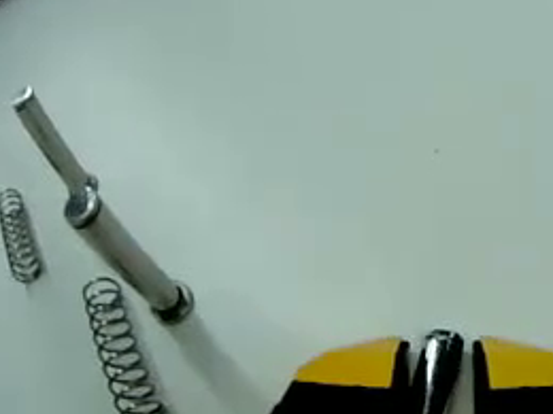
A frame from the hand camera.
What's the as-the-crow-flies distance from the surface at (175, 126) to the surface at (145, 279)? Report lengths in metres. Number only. 0.101
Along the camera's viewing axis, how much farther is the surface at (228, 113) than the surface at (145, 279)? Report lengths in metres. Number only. 0.076
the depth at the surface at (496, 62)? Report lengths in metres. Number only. 0.189
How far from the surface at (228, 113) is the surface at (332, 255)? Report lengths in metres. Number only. 0.094
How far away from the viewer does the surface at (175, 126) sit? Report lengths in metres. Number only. 0.216
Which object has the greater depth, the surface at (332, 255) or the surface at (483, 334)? surface at (332, 255)
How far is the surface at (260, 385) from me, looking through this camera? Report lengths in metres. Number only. 0.133
